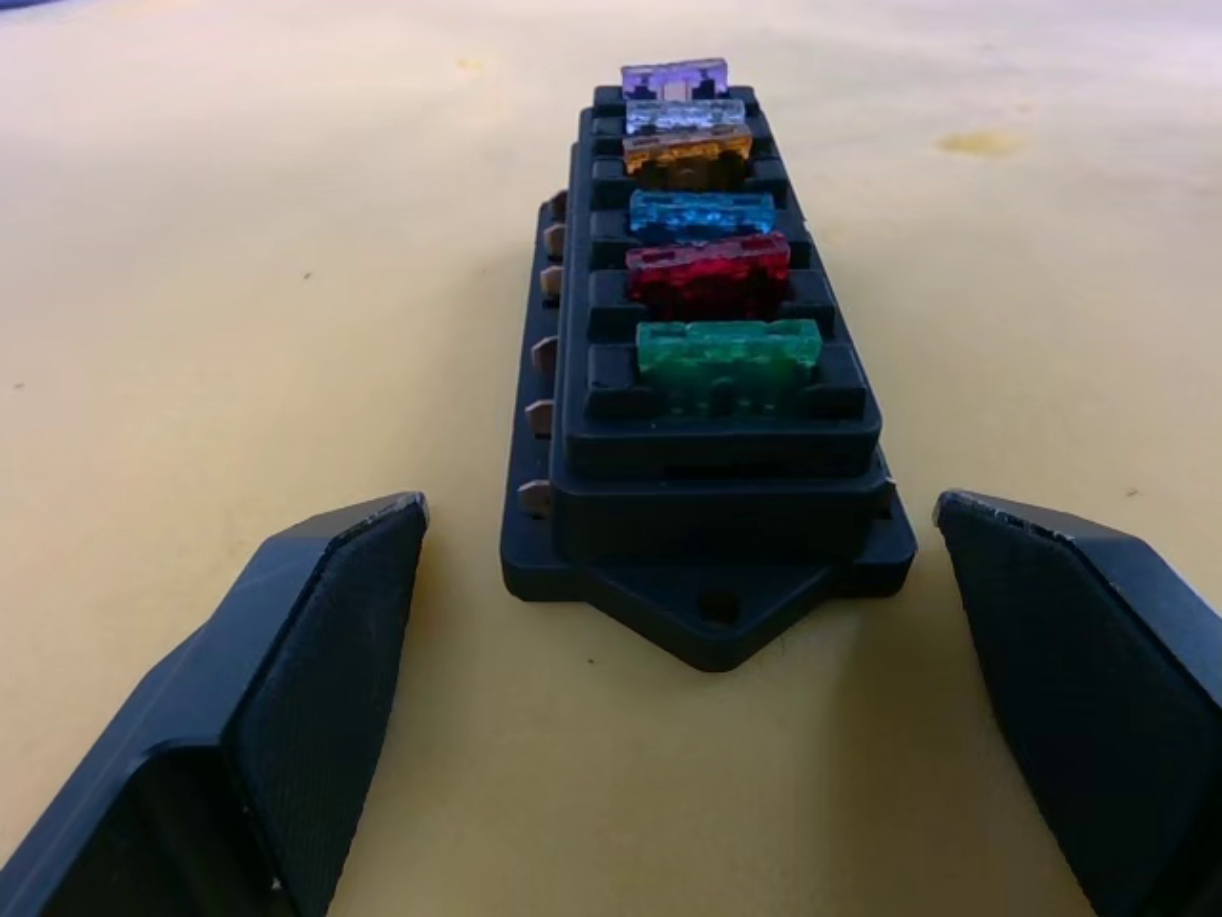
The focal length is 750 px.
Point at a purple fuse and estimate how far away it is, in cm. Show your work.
Pixel: (680, 81)
Endpoints: (622, 86), (727, 77)
Size in pixels = sqrt((727 - 622)^2 + (86 - 77)^2) = 105 px
Actual size: about 2.1 cm
Depth = focal length * actual size / size in pixels = 750 * 2.1 / 105 = 15.0 cm
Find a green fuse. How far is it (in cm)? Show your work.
Pixel: (711, 367)
Endpoints: (641, 370), (814, 366)
Size in pixels = sqrt((814 - 641)^2 + (370 - 366)^2) = 173 px
Actual size: about 2.1 cm
Depth = focal length * actual size / size in pixels = 750 * 2.1 / 173 = 9.1 cm
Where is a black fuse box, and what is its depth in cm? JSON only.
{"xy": [701, 530], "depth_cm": 8.9}
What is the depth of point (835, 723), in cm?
9.0
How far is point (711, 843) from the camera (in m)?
0.08
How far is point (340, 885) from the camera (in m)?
0.08
